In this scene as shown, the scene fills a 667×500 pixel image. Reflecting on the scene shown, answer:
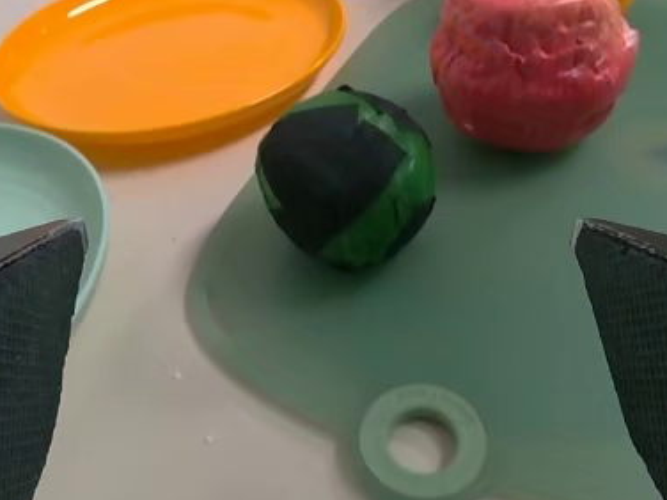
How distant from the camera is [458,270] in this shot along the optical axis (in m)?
0.25

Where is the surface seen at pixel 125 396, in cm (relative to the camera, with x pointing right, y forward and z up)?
(-6.6, 22.0, -4.6)

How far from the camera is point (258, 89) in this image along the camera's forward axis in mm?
345

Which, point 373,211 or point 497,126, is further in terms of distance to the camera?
point 497,126

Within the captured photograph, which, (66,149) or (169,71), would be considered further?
(169,71)

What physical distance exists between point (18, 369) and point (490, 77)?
0.718 ft

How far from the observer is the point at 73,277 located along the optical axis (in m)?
0.09

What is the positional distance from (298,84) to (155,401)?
0.572 ft

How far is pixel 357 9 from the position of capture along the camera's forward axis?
0.41m

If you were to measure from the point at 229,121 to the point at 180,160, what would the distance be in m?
0.03

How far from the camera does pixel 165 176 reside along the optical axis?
0.994ft

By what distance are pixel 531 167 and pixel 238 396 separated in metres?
0.15

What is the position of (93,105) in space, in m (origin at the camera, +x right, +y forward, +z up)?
(-0.125, 0.349, 0.075)

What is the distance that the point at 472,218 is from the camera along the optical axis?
264 mm

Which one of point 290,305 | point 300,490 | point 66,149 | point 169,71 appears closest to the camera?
point 300,490

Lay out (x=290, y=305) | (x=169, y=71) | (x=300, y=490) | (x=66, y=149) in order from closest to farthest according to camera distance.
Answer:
1. (x=300, y=490)
2. (x=290, y=305)
3. (x=66, y=149)
4. (x=169, y=71)

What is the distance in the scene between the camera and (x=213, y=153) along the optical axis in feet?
1.02

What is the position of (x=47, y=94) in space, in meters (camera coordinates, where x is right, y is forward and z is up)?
(-0.155, 0.359, 0.084)

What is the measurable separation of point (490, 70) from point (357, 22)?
0.520ft

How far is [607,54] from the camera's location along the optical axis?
0.26 meters

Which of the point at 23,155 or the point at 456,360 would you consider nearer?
the point at 456,360

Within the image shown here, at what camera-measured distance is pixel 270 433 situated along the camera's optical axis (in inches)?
8.16

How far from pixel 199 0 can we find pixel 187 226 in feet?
0.71
